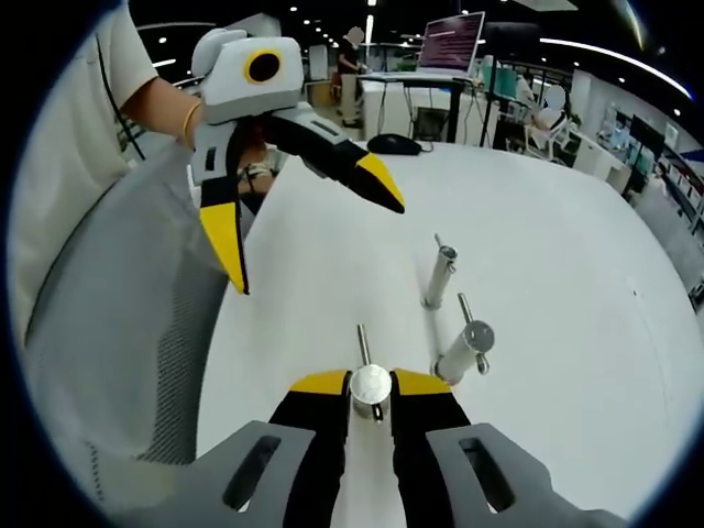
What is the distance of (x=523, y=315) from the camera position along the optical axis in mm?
182

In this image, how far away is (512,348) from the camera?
0.162m

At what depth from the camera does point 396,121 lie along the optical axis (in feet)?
5.569

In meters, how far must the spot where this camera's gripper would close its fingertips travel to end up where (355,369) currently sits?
0.039

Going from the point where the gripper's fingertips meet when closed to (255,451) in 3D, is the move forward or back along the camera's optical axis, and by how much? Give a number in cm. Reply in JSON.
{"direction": "back", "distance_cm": 7.9}

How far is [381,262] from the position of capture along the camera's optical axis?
23.2 cm

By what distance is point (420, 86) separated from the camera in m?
0.524

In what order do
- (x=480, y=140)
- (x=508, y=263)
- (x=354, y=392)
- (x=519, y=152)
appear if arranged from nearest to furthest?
(x=354, y=392)
(x=508, y=263)
(x=480, y=140)
(x=519, y=152)

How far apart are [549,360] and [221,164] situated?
294 millimetres

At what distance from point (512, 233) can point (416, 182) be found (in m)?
0.167

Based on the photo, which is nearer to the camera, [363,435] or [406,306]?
[363,435]

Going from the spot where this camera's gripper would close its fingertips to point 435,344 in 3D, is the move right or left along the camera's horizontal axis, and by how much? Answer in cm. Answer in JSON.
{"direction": "right", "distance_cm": 5.3}

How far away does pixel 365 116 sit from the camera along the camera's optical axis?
1.789 metres

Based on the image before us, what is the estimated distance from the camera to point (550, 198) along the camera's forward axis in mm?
334

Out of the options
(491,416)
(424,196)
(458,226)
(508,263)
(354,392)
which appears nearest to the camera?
(354,392)

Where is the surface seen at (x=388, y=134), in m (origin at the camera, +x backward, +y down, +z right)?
(-0.416, -0.271, 0.052)

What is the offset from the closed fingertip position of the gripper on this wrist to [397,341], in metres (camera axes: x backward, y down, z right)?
(-0.050, -0.004, 0.023)

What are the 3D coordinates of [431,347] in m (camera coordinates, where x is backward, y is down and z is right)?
(-0.171, 0.062, 0.054)

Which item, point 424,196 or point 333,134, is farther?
point 424,196

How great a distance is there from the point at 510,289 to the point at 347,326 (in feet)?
0.544

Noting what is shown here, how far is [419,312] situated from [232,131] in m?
0.203

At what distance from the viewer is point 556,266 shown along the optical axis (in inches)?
8.68

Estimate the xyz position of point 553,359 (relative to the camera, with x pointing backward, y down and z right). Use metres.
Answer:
(-0.148, 0.083, 0.174)

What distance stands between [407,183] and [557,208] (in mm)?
295

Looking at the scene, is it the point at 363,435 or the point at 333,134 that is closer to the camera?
the point at 363,435

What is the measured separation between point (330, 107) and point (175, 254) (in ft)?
16.473

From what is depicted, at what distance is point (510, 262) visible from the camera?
0.746ft
